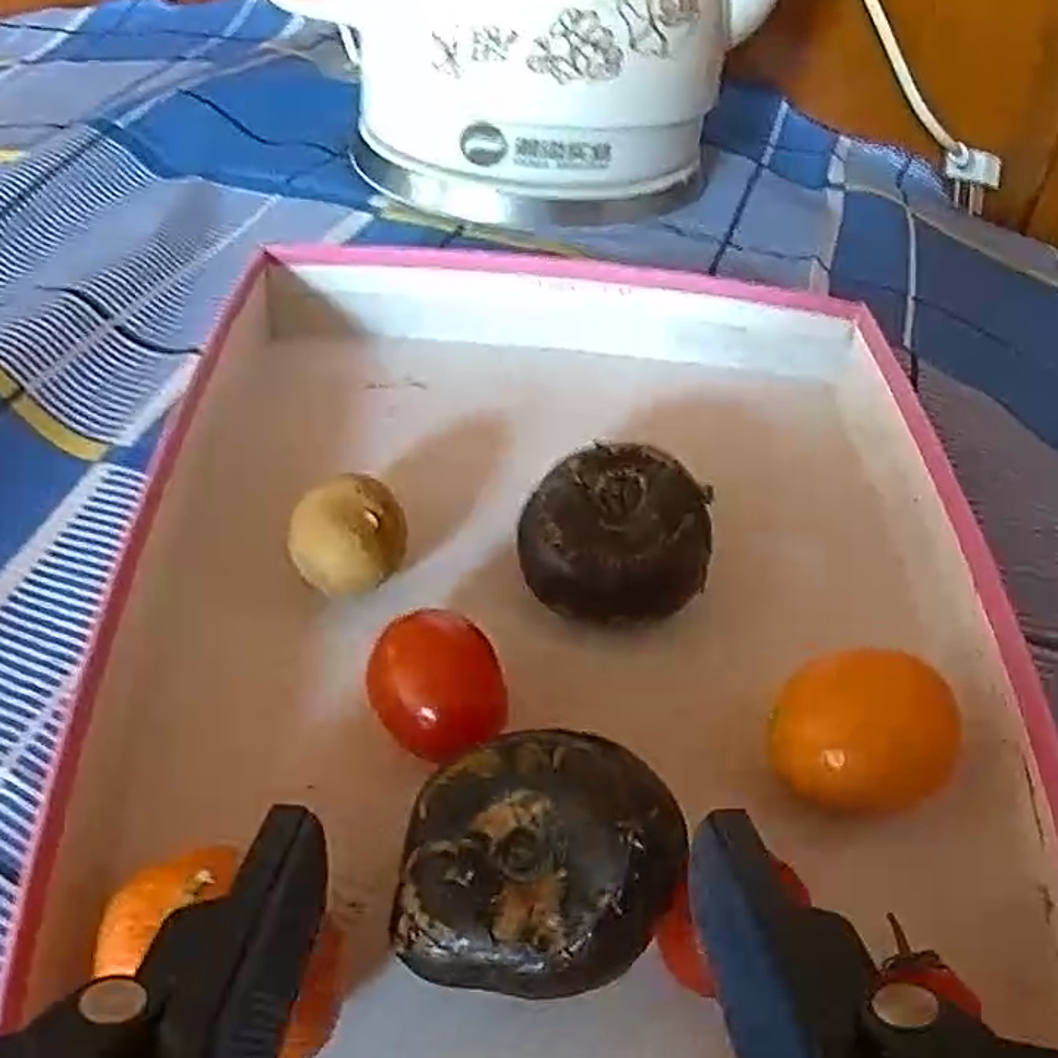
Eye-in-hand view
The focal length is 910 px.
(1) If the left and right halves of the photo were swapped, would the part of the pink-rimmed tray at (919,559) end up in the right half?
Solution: no
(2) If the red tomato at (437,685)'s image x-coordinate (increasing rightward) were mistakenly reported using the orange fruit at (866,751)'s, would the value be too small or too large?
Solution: too large
